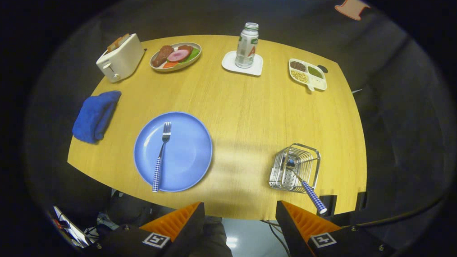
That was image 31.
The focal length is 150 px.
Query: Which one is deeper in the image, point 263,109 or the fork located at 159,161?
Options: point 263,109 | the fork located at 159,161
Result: point 263,109
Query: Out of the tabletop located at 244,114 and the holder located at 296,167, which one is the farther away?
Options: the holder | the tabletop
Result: the tabletop
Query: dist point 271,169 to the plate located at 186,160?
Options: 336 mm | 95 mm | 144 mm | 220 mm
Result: 95 mm
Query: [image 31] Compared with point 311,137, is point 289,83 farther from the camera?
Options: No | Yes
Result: Yes
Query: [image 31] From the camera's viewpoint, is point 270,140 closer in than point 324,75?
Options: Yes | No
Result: Yes
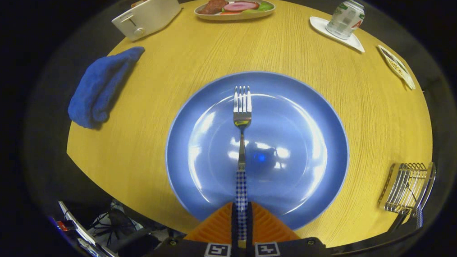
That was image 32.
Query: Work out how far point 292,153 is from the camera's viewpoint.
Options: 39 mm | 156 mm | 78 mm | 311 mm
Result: 156 mm
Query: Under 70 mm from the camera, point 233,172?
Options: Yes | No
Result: No
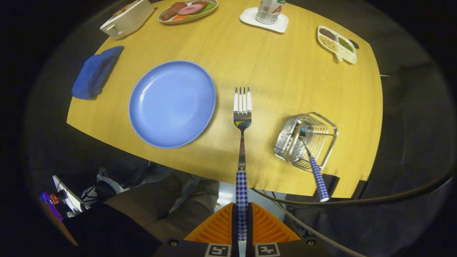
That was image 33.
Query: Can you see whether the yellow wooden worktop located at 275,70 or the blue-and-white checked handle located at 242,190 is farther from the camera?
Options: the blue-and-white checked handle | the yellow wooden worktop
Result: the yellow wooden worktop
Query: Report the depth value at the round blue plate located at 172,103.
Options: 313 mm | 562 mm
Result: 313 mm
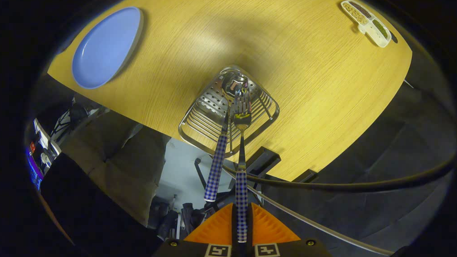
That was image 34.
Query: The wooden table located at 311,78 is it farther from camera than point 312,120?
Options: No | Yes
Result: No
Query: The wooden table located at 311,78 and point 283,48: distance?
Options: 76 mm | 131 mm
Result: 76 mm
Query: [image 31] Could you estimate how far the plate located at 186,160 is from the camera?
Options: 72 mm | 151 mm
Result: 151 mm
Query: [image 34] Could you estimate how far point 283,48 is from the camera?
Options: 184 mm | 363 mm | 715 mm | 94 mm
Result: 184 mm
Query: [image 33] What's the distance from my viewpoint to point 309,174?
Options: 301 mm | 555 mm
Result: 301 mm
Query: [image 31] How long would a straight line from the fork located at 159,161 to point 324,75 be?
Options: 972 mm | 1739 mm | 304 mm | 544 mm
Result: 304 mm
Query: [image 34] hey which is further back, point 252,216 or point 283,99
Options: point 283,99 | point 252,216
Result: point 283,99
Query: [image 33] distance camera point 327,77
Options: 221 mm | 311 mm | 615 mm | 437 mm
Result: 311 mm
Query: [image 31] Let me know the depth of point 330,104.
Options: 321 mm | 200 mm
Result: 200 mm
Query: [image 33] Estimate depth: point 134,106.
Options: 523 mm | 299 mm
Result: 299 mm
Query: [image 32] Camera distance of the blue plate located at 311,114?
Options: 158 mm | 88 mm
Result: 158 mm
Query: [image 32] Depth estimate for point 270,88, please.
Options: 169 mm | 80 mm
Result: 169 mm
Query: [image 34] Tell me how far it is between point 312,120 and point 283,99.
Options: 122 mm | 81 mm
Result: 81 mm
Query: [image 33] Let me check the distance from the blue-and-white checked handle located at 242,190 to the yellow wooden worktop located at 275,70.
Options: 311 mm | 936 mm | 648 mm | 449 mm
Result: 311 mm
